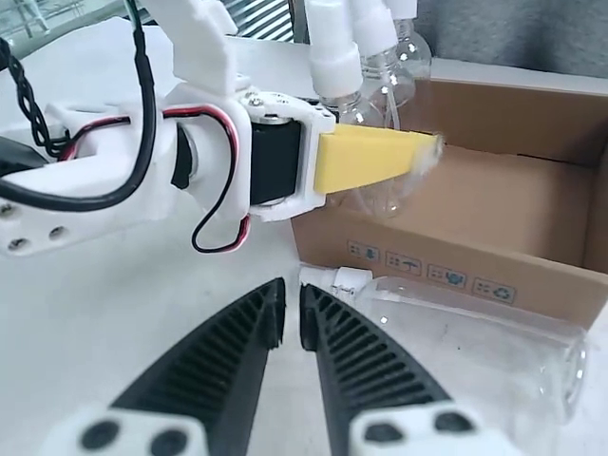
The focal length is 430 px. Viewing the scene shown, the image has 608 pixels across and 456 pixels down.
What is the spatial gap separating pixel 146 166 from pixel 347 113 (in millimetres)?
117

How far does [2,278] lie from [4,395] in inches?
4.01

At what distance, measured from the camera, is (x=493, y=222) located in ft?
1.064

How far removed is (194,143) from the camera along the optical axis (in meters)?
0.192

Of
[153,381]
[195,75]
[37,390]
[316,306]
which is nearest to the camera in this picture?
[153,381]

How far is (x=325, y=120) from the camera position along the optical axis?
19.8 centimetres

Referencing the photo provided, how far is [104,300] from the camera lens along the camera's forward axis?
29.8 cm

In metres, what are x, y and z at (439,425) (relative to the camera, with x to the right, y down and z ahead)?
(0.022, 0.035, 0.076)

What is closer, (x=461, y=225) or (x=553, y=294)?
(x=553, y=294)

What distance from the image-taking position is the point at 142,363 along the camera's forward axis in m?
0.269

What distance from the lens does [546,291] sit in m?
0.228

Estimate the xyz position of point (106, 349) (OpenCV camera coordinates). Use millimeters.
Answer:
(-132, 77, 274)

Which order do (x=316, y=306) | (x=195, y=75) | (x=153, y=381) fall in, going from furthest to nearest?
(x=195, y=75) > (x=316, y=306) > (x=153, y=381)

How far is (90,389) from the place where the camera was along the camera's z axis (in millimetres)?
258

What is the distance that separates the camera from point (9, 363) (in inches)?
10.52

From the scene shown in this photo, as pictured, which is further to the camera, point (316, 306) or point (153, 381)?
point (316, 306)

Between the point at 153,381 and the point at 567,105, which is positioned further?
the point at 567,105

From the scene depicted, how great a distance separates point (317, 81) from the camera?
8.83 inches

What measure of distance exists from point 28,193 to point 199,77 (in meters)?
0.084

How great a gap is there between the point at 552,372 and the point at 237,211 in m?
0.191

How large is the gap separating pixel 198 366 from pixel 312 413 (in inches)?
6.68

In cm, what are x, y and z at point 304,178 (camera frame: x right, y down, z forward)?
(-0.5, -2.5, 20.8)

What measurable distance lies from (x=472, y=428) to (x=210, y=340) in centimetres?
6.0
